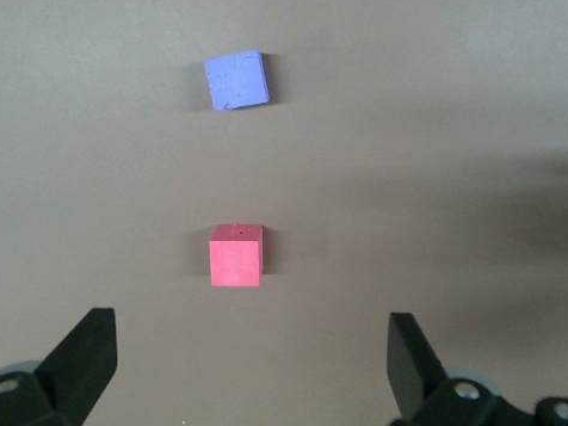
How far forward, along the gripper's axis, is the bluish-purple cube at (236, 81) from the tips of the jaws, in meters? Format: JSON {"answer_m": 0.369}
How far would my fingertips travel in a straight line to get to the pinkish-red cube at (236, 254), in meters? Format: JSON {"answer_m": 0.401}
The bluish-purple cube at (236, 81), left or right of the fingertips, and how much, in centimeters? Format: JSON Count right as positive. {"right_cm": -4.1}
